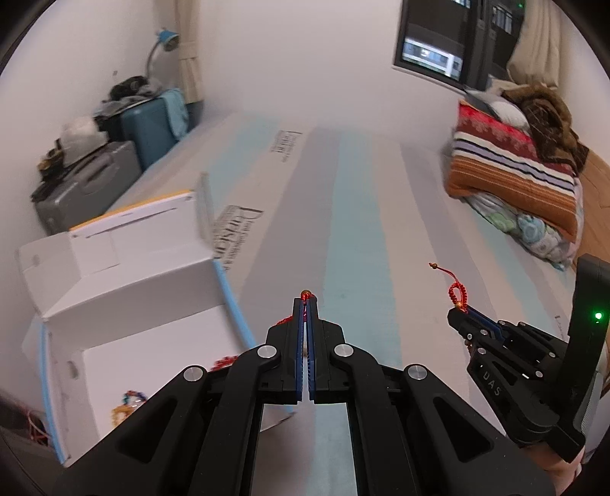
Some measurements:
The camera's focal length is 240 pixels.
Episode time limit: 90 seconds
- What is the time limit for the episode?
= 90 seconds
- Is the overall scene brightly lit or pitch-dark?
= Bright
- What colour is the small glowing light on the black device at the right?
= The small glowing light is green.
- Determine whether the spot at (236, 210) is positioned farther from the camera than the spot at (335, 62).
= no
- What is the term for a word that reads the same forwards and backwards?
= A palindrome
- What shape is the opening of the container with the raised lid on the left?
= The opening is roughly rectangular.
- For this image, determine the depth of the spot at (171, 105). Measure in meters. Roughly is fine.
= 0.80
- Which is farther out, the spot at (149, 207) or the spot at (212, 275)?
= spot at (149, 207)
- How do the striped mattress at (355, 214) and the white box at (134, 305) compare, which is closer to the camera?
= white box
